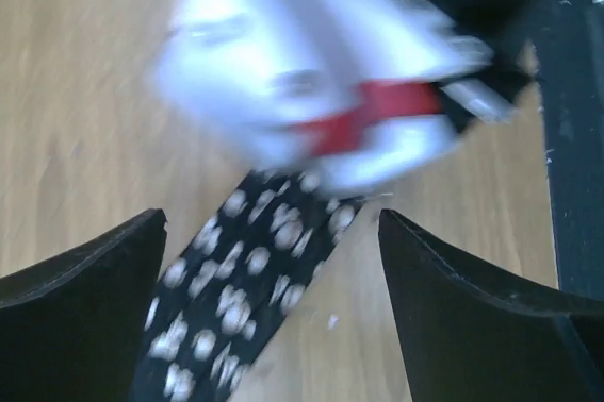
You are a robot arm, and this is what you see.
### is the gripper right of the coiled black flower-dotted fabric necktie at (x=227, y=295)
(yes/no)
yes

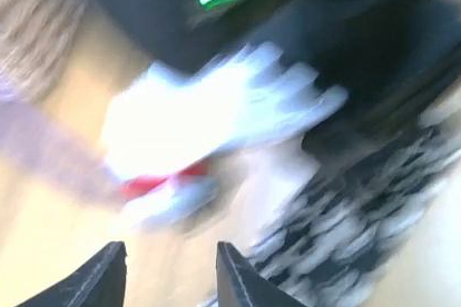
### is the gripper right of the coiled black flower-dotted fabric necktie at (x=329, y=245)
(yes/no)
no

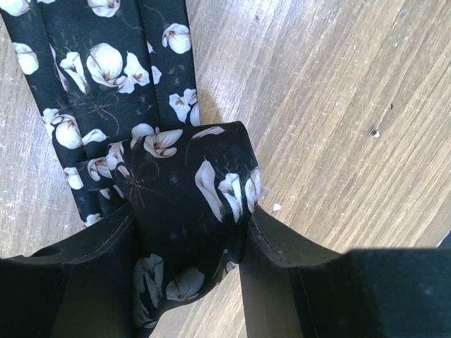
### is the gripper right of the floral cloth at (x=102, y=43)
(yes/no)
yes

